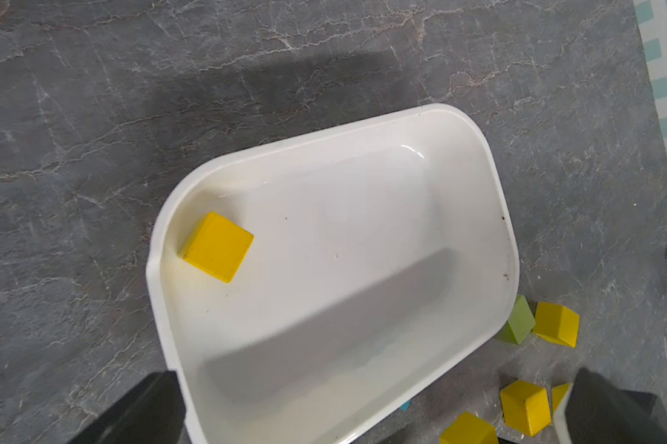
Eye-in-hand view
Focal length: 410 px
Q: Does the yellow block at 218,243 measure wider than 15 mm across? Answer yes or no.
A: yes
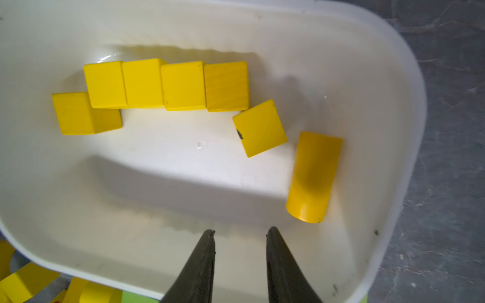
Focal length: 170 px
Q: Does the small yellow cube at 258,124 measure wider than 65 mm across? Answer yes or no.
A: no
